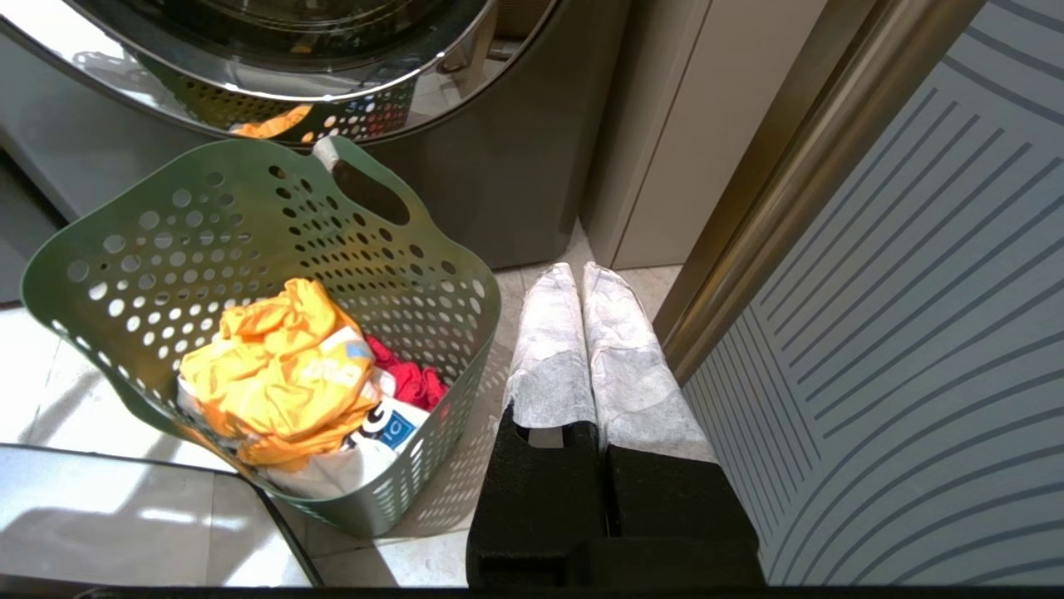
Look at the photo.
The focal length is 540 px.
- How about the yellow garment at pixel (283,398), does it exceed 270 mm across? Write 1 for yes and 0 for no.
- 0
